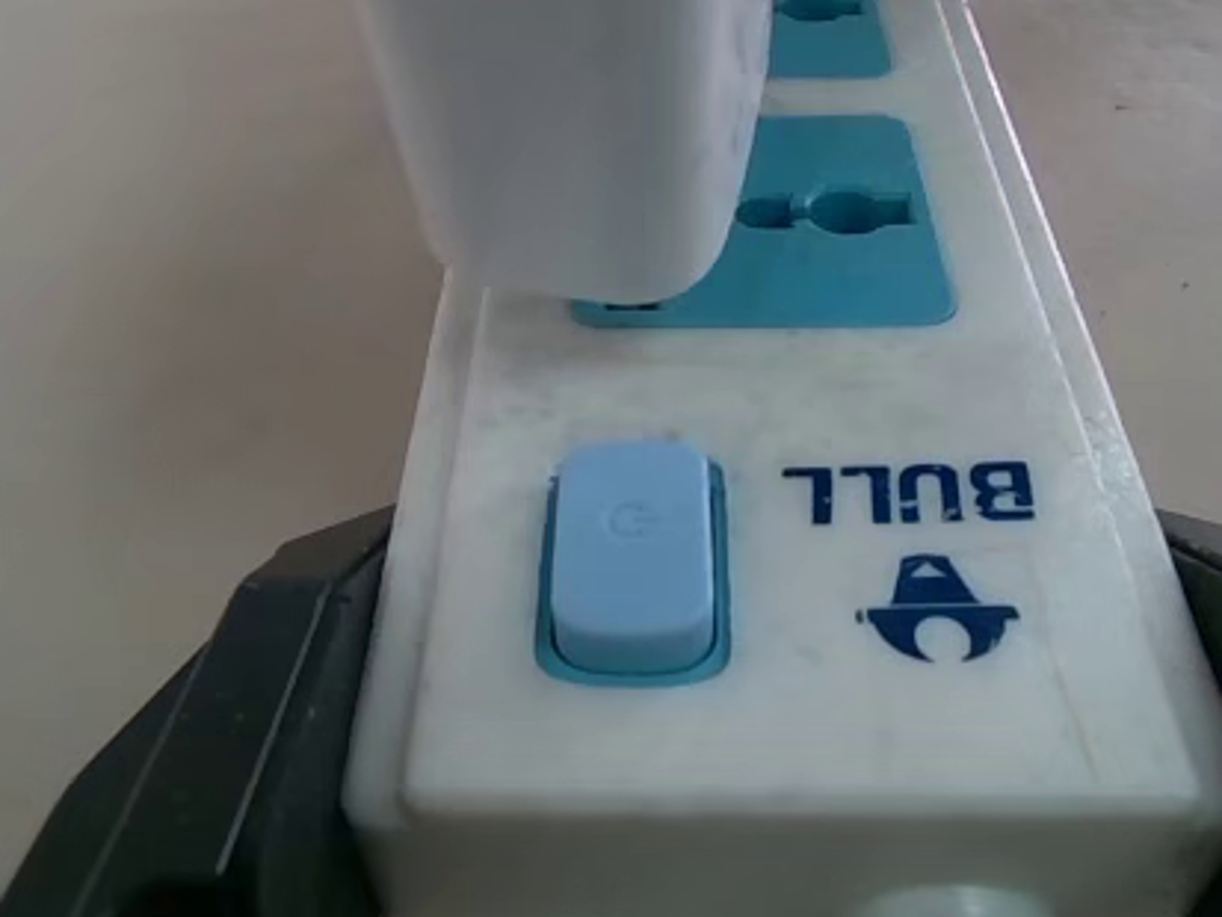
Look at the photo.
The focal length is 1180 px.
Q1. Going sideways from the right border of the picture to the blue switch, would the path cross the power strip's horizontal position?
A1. yes

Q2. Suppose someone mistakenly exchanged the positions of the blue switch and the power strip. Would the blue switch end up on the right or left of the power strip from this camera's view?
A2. right

